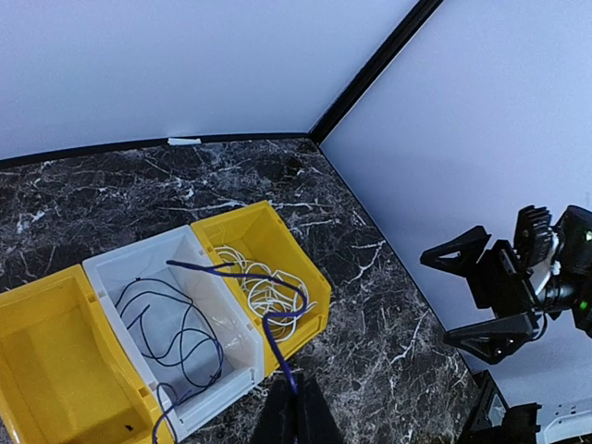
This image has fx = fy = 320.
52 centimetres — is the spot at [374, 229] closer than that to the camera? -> No.
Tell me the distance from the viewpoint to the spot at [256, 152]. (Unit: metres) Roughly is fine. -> 0.59 metres.
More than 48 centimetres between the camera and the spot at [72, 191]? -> No.
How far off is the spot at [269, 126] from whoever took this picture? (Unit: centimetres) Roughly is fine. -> 67 centimetres.
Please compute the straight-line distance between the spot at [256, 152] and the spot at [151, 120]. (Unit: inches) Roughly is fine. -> 8 inches.
